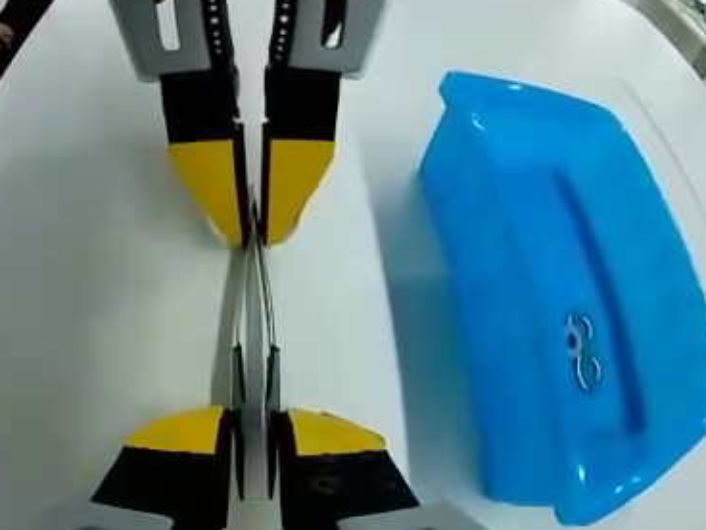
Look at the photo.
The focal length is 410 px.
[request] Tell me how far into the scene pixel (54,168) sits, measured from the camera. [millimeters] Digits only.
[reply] 144
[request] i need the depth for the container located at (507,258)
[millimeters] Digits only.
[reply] 127
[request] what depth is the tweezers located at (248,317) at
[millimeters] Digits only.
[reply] 140
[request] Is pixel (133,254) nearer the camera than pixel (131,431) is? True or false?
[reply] False
